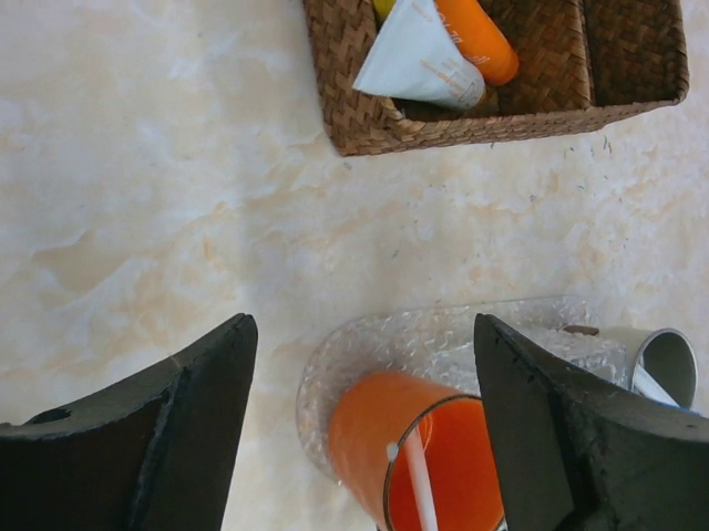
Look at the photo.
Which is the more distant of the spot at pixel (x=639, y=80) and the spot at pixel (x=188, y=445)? spot at pixel (x=639, y=80)
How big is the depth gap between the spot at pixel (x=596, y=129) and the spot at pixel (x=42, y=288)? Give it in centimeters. 15.5
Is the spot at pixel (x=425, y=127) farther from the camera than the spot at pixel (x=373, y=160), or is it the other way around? spot at pixel (x=373, y=160)
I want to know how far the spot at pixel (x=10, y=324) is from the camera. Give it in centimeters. 23.9
